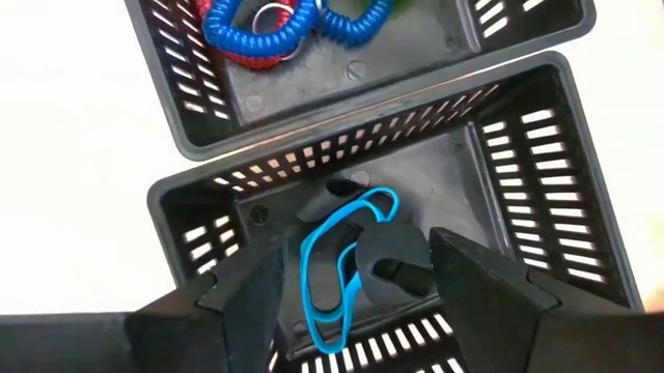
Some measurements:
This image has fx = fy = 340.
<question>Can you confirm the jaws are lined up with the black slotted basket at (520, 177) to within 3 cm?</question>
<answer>nope</answer>
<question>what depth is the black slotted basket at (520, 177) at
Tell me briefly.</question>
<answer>The black slotted basket at (520, 177) lies at roughly 15.4 cm from the camera.</answer>
